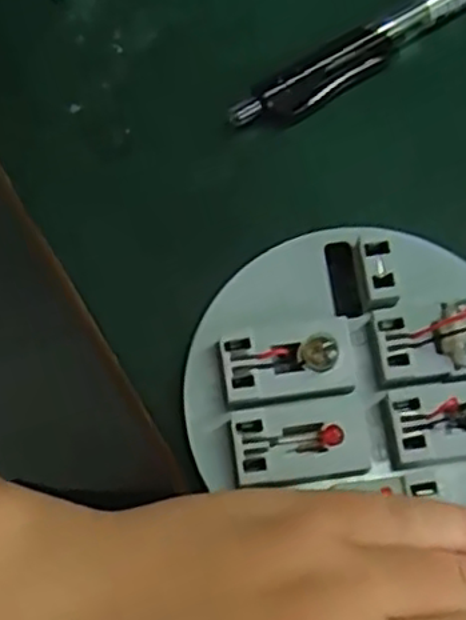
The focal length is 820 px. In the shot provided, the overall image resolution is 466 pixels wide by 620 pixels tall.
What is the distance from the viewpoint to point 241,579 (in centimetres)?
17.3

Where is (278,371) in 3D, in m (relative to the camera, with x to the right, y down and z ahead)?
(0.013, 0.017, 0.230)

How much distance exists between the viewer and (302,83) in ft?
0.899

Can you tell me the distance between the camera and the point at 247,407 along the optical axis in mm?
226

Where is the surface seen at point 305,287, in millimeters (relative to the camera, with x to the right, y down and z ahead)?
(22, -7, 249)

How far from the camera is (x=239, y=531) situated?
0.183 m

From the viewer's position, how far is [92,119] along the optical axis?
28.2cm

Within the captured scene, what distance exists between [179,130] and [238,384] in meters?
0.100

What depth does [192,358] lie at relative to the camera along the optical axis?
0.240 meters

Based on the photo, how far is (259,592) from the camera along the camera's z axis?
17.1 centimetres

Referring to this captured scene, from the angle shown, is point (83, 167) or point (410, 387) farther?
point (83, 167)

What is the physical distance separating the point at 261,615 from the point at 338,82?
0.594ft

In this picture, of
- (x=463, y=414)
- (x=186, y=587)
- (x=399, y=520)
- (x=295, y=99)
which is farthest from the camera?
(x=295, y=99)

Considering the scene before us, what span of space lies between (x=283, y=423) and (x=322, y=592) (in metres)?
0.061

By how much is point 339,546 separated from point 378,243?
0.095 meters

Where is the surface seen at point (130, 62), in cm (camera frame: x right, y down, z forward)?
(-3.5, -8.4, 28.6)

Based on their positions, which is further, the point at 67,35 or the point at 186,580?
the point at 67,35

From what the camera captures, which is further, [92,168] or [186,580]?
[92,168]

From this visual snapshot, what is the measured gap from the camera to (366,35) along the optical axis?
278 mm

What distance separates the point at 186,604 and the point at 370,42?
19.5 cm

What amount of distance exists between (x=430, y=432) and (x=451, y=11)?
150 millimetres

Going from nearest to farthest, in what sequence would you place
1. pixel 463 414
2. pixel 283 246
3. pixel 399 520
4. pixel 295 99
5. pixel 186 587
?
pixel 186 587 → pixel 399 520 → pixel 463 414 → pixel 283 246 → pixel 295 99

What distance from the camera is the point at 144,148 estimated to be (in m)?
0.284
